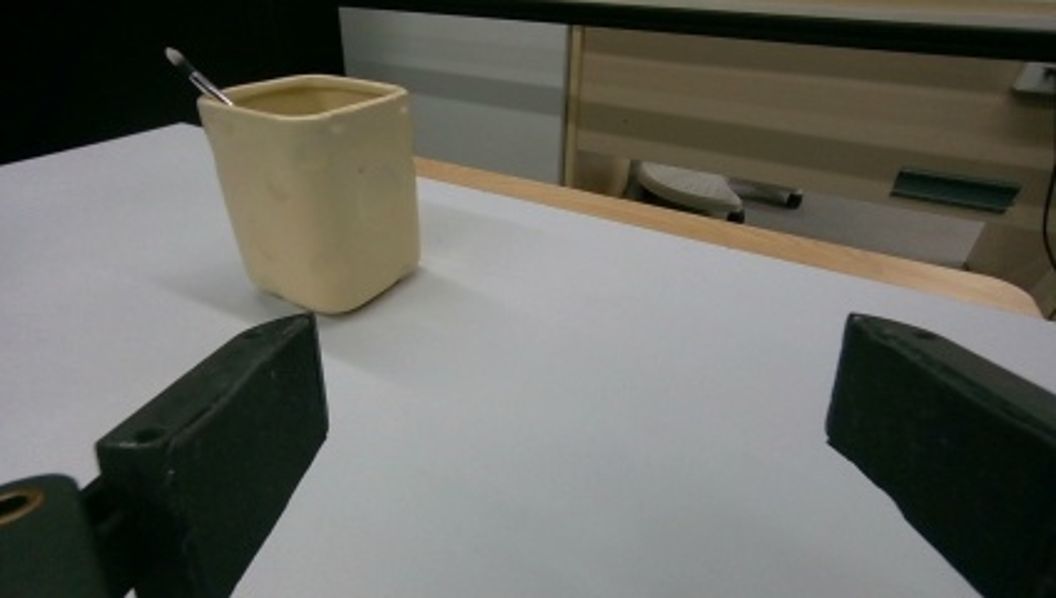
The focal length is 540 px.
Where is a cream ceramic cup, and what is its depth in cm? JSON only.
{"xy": [310, 140], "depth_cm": 23.8}
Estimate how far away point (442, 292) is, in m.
0.322
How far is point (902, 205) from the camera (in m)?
1.228
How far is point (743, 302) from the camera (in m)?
0.317
